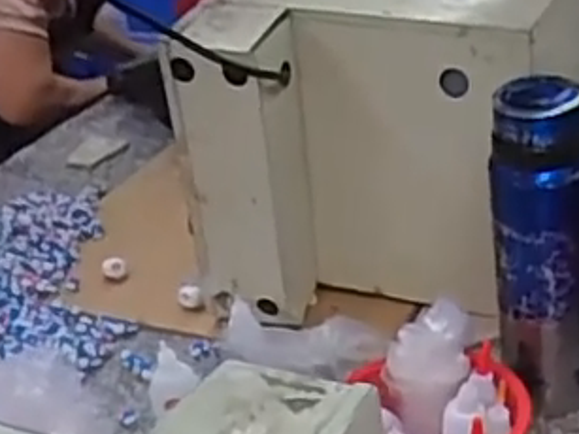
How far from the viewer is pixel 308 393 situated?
1.676ft

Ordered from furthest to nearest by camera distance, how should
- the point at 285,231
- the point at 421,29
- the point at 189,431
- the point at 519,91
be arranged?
the point at 285,231, the point at 421,29, the point at 519,91, the point at 189,431

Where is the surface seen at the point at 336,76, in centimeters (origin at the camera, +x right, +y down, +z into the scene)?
(4.0, -11.9, 94.1)

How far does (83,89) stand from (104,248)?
19.74 inches

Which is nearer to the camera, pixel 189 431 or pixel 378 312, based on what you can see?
pixel 189 431

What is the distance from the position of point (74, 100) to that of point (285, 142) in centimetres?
74.5

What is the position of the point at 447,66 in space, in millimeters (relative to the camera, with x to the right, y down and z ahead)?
(130, -124, 906)

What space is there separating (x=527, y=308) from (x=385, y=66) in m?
0.237

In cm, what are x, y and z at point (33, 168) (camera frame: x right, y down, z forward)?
(-32.3, -6.0, 144.7)

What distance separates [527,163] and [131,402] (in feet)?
1.384

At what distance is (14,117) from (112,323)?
61.8 cm

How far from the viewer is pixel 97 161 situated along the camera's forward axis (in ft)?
4.773

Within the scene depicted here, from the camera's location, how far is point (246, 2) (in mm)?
965

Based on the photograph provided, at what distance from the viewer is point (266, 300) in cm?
101.8

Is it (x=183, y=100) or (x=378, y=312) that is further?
(x=378, y=312)

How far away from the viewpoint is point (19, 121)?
1.616 meters

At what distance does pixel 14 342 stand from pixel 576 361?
0.547m

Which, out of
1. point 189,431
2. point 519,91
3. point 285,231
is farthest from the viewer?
point 285,231

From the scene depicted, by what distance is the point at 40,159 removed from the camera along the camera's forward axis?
4.853 ft

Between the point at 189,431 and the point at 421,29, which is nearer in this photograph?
the point at 189,431

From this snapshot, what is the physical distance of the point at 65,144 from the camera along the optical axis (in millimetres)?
1504

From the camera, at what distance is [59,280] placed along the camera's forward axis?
1.160 meters

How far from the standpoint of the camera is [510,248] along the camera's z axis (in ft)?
2.739
